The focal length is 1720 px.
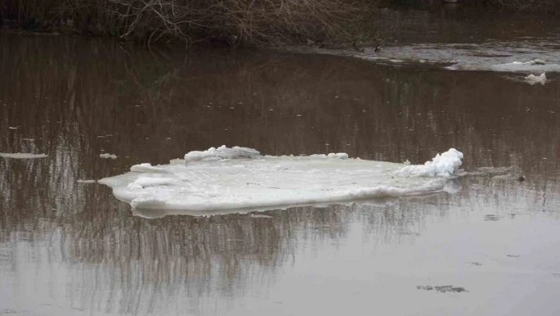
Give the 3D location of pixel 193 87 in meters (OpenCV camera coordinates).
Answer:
(-1.20, -0.98, 23.74)

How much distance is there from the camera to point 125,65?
2727 cm

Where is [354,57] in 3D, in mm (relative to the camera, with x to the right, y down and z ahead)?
(1279, -1726, 29724)

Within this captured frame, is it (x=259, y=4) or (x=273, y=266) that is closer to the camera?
(x=273, y=266)

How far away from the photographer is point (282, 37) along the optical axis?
101 ft

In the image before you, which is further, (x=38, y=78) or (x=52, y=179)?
(x=38, y=78)

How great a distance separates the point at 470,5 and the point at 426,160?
36.6 meters

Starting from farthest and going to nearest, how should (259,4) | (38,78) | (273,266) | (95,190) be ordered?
(259,4) > (38,78) > (95,190) > (273,266)

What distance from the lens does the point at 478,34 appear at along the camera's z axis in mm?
36772

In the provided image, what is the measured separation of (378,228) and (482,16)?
109 ft

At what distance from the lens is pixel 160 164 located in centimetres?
1581

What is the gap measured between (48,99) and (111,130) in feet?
10.4

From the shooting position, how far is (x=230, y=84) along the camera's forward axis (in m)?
24.3

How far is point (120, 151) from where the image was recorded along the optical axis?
16577mm

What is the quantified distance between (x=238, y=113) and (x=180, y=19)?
1023cm

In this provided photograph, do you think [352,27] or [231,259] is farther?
[352,27]

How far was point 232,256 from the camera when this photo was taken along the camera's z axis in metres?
11.4

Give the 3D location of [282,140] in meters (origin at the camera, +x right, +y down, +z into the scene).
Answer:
(0.03, -0.18, 18.03)

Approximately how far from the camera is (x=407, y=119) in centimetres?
2042

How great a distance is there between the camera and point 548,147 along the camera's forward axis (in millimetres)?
17997

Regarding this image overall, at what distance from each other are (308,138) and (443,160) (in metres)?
2.94

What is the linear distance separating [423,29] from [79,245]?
26.9m

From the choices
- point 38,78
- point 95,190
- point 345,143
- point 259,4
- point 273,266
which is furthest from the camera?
point 259,4
